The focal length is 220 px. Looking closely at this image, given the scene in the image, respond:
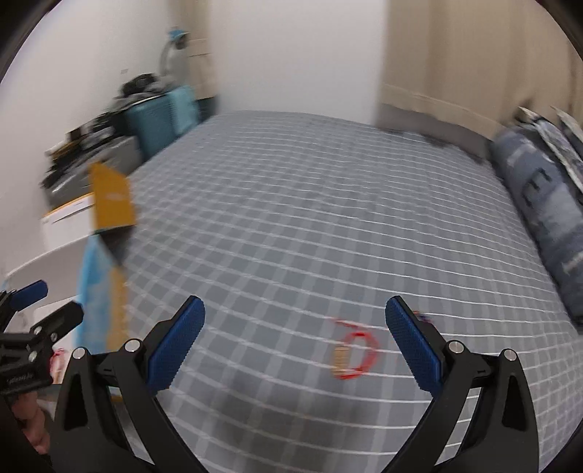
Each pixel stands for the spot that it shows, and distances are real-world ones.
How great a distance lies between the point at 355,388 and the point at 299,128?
890 millimetres

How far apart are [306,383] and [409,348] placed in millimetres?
203

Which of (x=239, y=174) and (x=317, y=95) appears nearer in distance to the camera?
(x=239, y=174)

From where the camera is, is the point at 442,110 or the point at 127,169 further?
the point at 127,169

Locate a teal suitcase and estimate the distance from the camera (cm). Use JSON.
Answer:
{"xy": [160, 113], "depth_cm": 74.4}

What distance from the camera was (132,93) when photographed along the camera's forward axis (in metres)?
0.646

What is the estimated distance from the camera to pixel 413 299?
326 millimetres

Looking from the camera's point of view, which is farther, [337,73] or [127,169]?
[337,73]

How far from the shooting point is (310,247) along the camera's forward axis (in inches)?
16.32

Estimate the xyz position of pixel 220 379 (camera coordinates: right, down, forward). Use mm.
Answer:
(-95, 178, 227)

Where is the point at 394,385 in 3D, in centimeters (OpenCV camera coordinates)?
(12.3, 19.0, 22.1)

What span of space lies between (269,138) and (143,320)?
29.53 inches

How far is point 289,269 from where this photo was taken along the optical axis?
14.67 inches

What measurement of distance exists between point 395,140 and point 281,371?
892 mm

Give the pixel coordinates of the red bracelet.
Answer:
(352, 358)

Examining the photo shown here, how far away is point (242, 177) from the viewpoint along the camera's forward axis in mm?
622

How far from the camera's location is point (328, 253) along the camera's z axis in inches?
15.94

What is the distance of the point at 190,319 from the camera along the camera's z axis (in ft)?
0.295

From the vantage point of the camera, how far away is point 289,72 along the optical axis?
2.753ft
